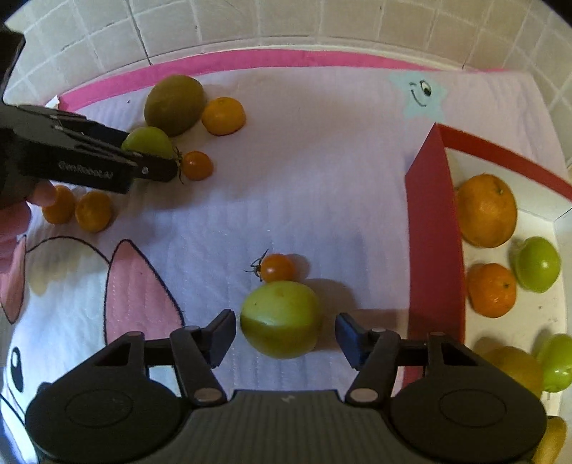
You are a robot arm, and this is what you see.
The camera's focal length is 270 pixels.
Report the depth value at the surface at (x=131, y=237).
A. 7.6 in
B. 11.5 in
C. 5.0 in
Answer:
A. 7.6 in
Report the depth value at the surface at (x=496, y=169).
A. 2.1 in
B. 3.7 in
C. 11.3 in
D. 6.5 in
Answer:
D. 6.5 in
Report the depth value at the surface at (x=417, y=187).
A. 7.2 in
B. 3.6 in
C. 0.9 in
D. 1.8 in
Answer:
A. 7.2 in
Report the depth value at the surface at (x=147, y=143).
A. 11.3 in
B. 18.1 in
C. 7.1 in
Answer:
C. 7.1 in
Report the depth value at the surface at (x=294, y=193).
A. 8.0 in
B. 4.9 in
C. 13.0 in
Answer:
A. 8.0 in
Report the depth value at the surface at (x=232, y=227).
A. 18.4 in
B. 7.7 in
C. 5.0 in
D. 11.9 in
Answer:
B. 7.7 in
